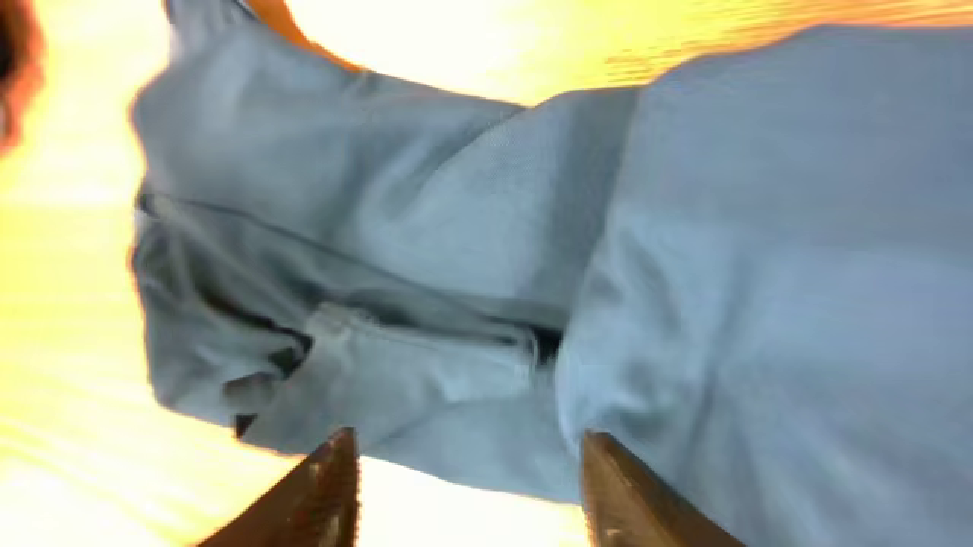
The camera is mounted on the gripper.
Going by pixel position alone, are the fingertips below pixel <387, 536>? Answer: No.
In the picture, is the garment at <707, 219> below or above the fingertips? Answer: In the picture, the garment at <707, 219> is above the fingertips.
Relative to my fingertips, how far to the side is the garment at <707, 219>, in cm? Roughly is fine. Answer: Estimate: 7 cm to the right.
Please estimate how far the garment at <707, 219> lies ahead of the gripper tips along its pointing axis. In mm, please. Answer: It's 78 mm.
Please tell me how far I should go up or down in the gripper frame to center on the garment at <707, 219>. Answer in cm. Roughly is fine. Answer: The gripper should go 2 cm up.
